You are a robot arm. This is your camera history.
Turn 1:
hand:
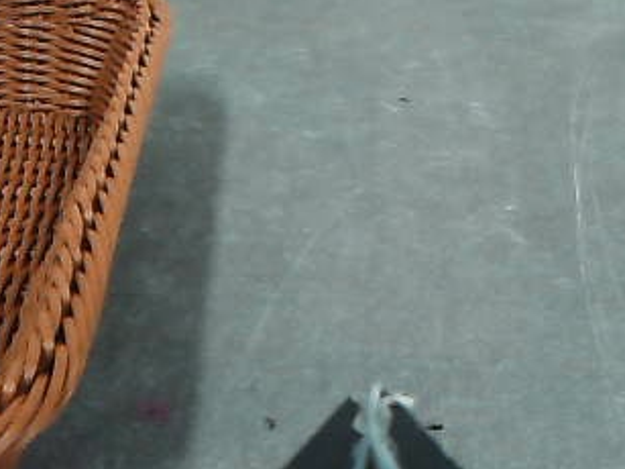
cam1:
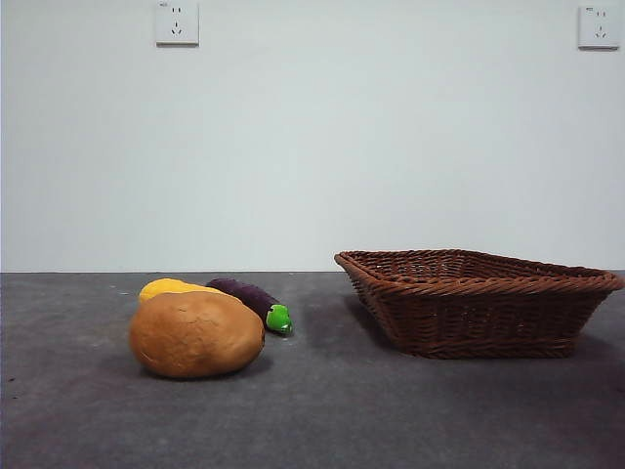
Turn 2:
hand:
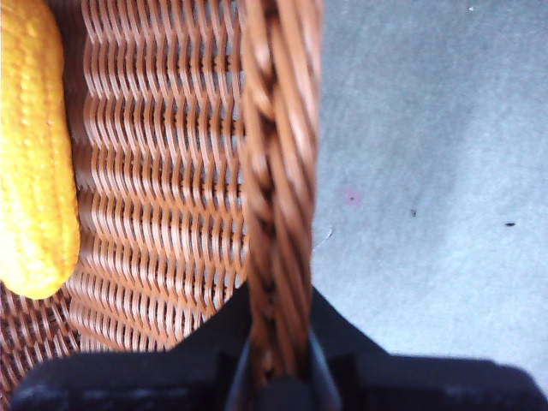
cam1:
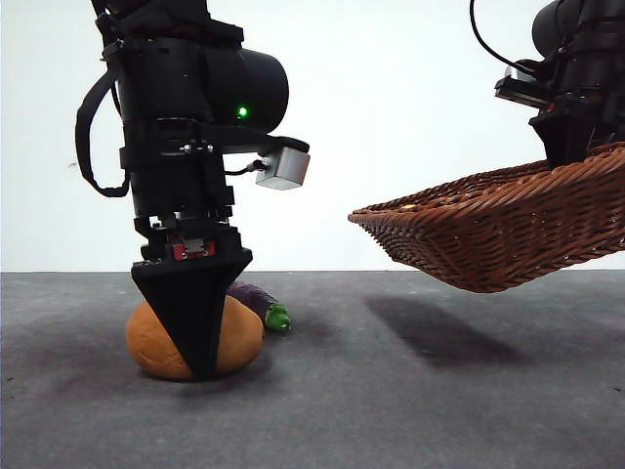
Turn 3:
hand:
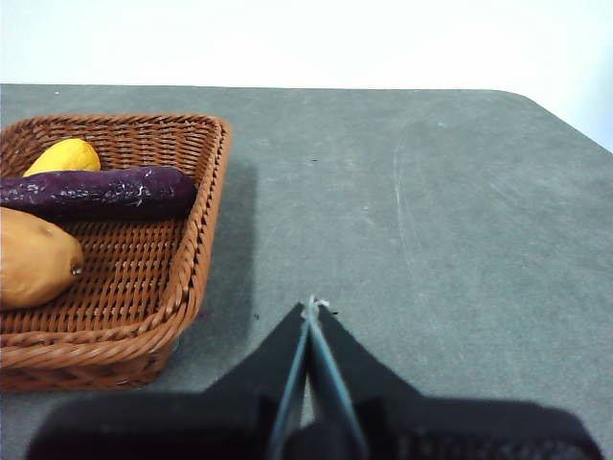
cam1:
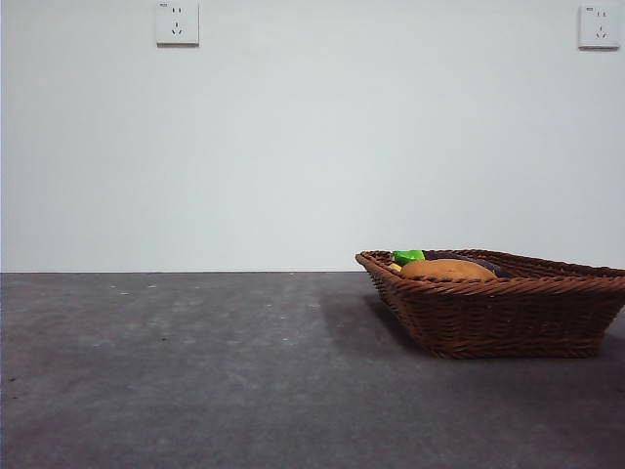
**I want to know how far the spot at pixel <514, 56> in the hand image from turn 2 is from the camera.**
Approx. 202 mm.

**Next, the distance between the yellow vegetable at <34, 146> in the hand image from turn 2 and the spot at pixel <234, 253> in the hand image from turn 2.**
Approx. 109 mm.

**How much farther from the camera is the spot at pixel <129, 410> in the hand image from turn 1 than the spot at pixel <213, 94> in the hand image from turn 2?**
122 mm.

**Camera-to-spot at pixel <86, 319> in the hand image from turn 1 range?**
Approx. 233 mm.

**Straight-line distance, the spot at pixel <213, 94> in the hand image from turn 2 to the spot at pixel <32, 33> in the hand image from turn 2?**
Approx. 93 mm.

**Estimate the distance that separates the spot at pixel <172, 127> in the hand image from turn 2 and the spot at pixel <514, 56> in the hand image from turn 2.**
Approx. 178 mm.

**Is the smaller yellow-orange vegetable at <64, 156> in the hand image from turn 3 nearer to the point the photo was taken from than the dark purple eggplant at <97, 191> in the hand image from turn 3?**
Nope.

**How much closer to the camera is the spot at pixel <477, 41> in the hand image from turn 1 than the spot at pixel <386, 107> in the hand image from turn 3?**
93 mm.

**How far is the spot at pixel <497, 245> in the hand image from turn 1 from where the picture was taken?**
Approx. 378 mm.

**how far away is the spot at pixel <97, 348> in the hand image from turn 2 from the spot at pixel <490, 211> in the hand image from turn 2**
Approx. 236 mm.

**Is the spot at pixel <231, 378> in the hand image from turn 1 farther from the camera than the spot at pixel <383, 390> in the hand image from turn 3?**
Yep.

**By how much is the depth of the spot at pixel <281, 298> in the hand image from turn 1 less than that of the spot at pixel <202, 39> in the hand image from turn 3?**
323 mm.

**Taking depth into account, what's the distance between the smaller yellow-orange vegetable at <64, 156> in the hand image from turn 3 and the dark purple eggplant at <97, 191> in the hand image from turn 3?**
Approx. 77 mm.

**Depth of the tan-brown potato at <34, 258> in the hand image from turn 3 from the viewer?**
Approx. 248 mm.

